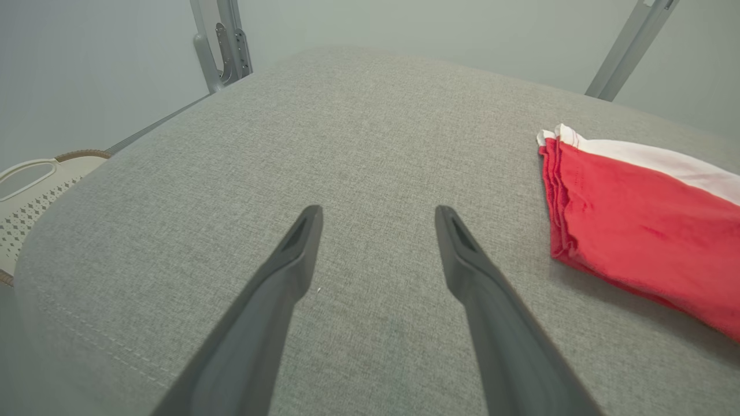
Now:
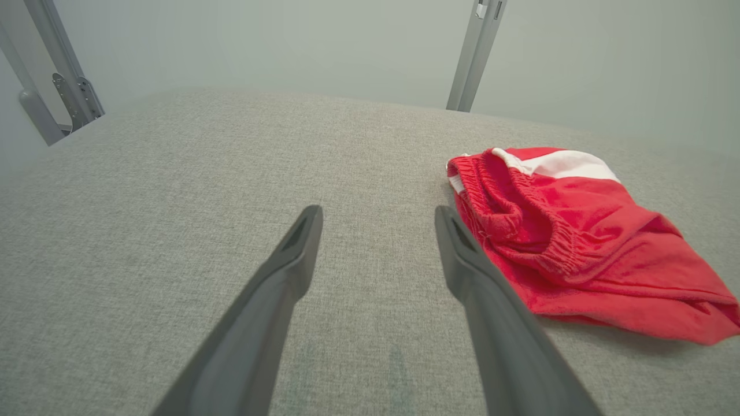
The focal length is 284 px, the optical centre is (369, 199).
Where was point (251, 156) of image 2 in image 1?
[424, 108]
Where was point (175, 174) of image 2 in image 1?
[363, 113]
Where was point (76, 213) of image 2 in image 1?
[290, 129]
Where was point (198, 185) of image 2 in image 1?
[384, 125]
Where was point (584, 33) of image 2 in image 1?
out of view
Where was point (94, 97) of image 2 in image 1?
[246, 48]
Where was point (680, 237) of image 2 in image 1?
out of view
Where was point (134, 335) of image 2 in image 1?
[355, 228]
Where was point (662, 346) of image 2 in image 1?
out of view
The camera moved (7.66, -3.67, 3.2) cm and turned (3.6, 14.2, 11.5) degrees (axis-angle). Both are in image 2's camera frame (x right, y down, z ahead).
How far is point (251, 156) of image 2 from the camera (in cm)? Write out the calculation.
Match in image 1: (424, 108)
Lens distortion: small
With the camera's turn undone = (424, 108) rotated by (-3.6, -14.2, -11.5) degrees = (336, 126)
Disparity in x = 336 − 251 = 85 px
Pixels from centre = 336 − 369 = -33 px
Depth = (focal length × move right − pixels from centre × move ahead) ÷ disparity = (284 × 7.66 − (-33) × 3.2) ÷ 85 = (2175.44 − (-105.6)) ÷ 85 = 2281.04 ÷ 85 = 26.8 cm
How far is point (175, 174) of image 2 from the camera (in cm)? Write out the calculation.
Match in image 1: (363, 113)
Lens distortion: small
With the camera's turn undone = (363, 113) rotated by (-3.6, -14.2, -11.5) degrees = (276, 139)
Disparity in x = 276 − 175 = 101 px
Pixels from centre = 276 − 369 = -93 px
Depth = (focal length × move right − pixels from centre × move ahead) ÷ disparity = (284 × 7.66 − (-93) × 3.2) ÷ 101 = (2175.44 − (-297.6)) ÷ 101 = 2473.04 ÷ 101 = 24.5 cm
